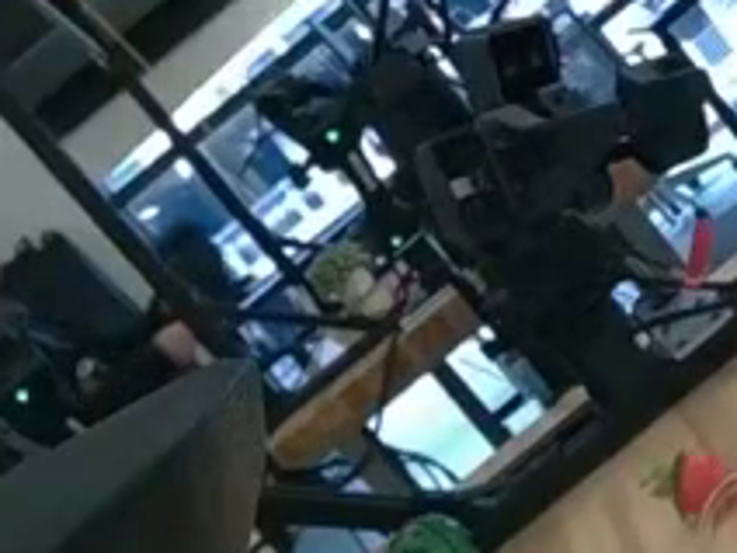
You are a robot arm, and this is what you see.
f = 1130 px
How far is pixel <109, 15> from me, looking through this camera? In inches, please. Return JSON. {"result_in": 149.4}
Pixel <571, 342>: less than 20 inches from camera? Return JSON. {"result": false}
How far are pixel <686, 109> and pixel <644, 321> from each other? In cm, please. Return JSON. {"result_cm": 22.5}
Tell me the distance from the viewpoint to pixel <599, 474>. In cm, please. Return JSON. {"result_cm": 73.7}
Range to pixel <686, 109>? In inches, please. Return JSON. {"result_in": 22.5}
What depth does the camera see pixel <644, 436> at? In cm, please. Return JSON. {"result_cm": 73.7}
